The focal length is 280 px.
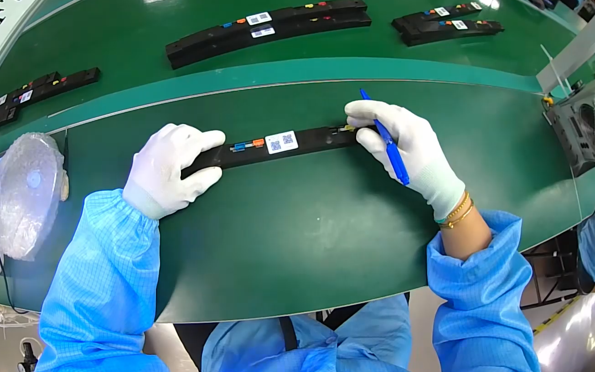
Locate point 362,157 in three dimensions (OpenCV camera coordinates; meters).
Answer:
(0.084, -0.036, 0.350)

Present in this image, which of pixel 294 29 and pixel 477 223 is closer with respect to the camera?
pixel 477 223

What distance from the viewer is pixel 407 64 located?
39.5 centimetres

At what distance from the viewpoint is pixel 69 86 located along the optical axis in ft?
1.152

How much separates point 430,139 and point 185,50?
1.169ft

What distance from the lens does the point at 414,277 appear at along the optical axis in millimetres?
320

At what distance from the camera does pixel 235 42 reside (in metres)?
0.380

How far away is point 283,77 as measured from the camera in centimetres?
36.9

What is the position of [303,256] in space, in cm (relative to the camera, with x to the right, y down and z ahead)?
(0.8, 8.0, 31.3)

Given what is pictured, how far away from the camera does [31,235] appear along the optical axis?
0.853ft

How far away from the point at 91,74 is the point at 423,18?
62.6 cm

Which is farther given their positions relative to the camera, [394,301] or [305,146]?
[394,301]

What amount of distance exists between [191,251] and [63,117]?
0.332 meters

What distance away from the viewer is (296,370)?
0.850ft

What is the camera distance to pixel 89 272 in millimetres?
235

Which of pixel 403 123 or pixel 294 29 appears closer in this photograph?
pixel 403 123

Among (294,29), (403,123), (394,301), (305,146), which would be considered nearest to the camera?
(403,123)

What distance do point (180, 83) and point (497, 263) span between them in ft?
1.592

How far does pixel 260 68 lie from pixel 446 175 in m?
0.280

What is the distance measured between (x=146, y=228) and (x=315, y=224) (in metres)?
0.191

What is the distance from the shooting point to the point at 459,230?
0.280m

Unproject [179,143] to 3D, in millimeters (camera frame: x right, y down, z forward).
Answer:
(-126, -46, 279)

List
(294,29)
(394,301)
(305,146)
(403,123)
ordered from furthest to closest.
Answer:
1. (394,301)
2. (294,29)
3. (305,146)
4. (403,123)
